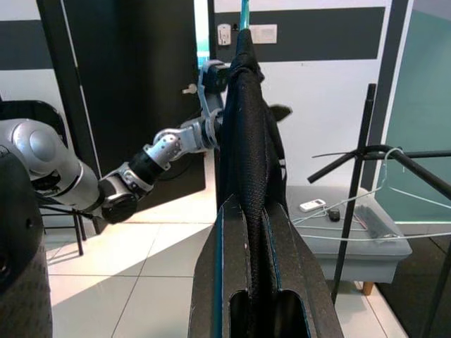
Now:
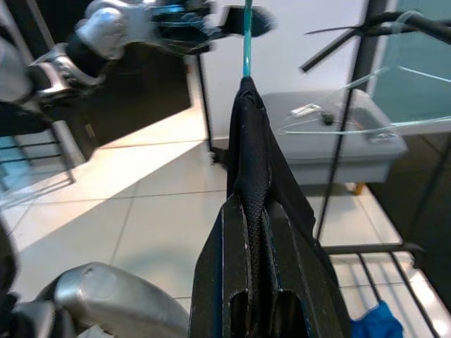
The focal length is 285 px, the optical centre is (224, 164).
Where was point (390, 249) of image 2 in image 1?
out of view
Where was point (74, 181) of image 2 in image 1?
[82, 253]
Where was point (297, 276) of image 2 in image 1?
on the gripper
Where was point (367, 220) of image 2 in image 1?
[377, 325]
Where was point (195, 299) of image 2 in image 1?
on the gripper
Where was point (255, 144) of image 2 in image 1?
on the gripper
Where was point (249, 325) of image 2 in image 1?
on the gripper
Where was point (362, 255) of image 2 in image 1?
out of view
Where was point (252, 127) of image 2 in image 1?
on the gripper
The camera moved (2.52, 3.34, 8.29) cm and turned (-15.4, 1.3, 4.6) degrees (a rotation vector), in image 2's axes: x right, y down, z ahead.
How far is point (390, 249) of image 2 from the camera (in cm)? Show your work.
Match in image 1: out of view, so can't triangulate
Estimated depth ~ 98.3 cm
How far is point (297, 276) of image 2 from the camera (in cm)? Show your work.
Match in image 1: it moves with the camera, so can't triangulate
Estimated depth ~ 6.5 cm
